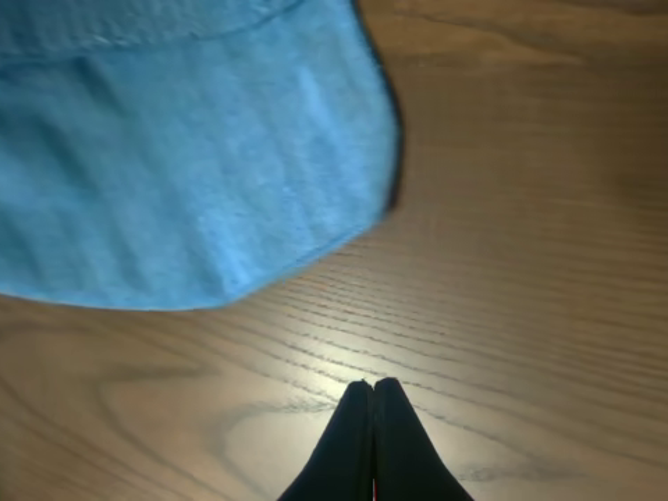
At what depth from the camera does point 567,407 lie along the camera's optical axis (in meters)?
0.197

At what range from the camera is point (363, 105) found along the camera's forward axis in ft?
0.728

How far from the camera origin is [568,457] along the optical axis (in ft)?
0.651

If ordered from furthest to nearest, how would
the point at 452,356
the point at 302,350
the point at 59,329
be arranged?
the point at 59,329, the point at 302,350, the point at 452,356

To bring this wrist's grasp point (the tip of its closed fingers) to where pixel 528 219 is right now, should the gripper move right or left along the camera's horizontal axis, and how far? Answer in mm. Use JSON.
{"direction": "right", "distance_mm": 81}

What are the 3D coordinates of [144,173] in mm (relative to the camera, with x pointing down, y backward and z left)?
(-45, -268, 109)

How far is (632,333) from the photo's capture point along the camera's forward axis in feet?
0.604

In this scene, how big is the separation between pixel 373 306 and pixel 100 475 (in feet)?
0.765

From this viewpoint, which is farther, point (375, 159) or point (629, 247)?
point (375, 159)

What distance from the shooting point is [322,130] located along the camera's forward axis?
0.231 m

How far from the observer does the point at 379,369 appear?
23.1 cm

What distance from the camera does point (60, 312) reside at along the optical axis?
31.7 centimetres

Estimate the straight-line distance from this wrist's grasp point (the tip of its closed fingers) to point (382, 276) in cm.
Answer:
13.4

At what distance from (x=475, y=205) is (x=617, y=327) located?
8.1 centimetres

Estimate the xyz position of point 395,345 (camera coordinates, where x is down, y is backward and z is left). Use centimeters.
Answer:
(4.8, -22.7, -3.2)

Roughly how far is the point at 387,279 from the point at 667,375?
5.07 inches

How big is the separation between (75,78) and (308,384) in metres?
0.220

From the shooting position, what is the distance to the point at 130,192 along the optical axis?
0.894 ft

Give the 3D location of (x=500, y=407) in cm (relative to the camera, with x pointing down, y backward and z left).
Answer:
(7.4, -20.9, -7.9)

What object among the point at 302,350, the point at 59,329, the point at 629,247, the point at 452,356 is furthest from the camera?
the point at 59,329

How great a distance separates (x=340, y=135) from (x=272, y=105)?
0.041 meters

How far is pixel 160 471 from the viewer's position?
295 millimetres

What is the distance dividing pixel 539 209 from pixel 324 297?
0.375ft

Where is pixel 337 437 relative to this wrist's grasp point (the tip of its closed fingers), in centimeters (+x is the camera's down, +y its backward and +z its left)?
(-0.6, 2.6, 0.6)

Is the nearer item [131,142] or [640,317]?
[640,317]

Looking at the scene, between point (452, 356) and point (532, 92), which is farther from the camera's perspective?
point (452, 356)

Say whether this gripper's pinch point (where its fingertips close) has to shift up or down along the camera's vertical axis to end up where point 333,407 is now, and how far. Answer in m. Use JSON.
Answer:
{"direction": "down", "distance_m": 0.050}
